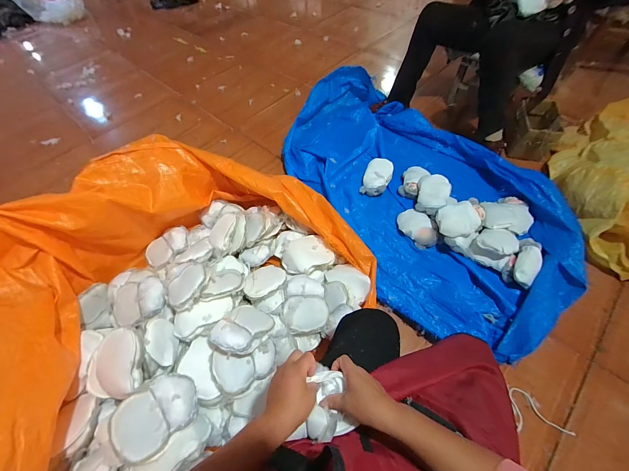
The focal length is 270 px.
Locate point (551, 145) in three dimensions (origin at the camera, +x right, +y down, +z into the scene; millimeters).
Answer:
(904, -343, 1026)

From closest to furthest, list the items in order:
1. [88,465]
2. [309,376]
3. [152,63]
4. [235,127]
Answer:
1. [309,376]
2. [88,465]
3. [235,127]
4. [152,63]

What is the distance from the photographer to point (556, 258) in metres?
0.928

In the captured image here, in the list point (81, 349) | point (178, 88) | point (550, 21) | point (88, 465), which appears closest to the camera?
point (88, 465)

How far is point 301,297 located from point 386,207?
22.23 inches

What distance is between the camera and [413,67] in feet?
4.026

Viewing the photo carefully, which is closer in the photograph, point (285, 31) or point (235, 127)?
point (235, 127)

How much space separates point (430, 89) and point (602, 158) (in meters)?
0.857

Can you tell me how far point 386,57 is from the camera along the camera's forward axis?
6.225 ft

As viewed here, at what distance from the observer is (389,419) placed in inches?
15.66

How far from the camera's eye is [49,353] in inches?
24.63

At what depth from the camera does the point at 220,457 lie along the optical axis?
354 millimetres

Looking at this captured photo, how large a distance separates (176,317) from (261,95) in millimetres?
1372

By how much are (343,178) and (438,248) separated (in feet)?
1.668

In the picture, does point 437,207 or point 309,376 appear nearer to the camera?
point 309,376

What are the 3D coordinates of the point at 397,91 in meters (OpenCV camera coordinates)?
(0.410, -0.716, 1.336)

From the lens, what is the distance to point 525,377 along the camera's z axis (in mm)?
815

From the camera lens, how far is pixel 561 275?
90.2 cm

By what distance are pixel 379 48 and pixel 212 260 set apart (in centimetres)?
186.0

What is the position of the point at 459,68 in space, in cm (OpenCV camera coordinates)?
(66.7, -76.8, 123.4)

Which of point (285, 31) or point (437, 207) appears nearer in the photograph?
point (437, 207)

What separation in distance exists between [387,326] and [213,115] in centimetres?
151.6

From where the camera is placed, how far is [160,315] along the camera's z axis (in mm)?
844
